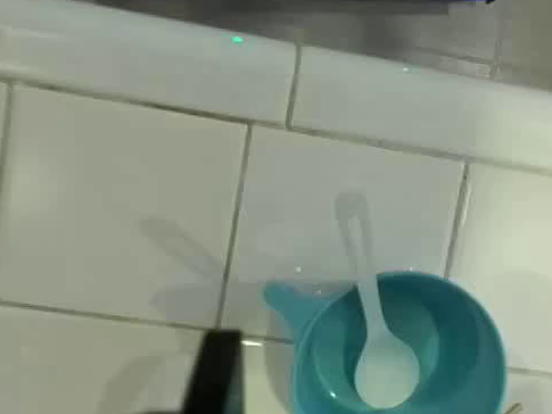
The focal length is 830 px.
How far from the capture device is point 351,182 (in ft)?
1.358

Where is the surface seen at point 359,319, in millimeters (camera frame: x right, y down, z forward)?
(39, 53, 387)

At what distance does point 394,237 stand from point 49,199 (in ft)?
0.553

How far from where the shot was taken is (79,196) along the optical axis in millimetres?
404

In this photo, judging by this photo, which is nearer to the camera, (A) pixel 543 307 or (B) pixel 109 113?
(B) pixel 109 113

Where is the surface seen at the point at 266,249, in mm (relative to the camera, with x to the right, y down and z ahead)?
(-4, 21, 413)

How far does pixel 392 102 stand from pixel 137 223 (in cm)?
13.8

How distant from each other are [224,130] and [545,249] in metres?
0.175

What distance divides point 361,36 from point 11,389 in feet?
3.306

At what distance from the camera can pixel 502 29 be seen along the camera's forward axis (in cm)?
134.1

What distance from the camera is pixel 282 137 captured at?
409 mm

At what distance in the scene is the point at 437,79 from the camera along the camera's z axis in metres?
0.417

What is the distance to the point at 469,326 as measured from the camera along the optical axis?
378 millimetres

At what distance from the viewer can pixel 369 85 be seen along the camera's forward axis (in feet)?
1.347

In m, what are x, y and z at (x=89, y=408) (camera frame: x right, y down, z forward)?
(-0.092, 0.100, 0.412)

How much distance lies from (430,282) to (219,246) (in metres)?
0.108

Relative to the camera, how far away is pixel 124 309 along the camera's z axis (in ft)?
1.345

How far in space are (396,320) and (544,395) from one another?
10.0 cm

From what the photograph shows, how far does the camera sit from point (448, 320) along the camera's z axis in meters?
0.390
